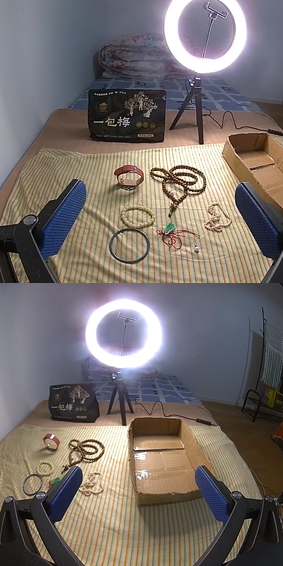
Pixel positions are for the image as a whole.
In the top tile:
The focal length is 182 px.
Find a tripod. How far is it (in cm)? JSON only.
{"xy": [198, 111], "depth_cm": 54.6}
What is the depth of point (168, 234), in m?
0.289
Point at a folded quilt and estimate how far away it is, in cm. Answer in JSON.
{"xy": [134, 57], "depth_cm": 118.8}
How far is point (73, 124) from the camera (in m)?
0.610
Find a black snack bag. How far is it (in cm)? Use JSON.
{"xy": [127, 115], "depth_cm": 53.6}
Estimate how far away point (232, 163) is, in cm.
42.8
